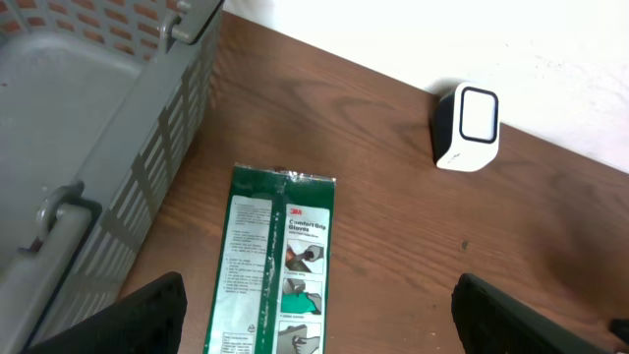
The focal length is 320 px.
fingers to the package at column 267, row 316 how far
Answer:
0.317 metres.
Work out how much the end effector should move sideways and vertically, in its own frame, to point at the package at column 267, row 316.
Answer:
Left 0.059 metres and down 0.242 metres.
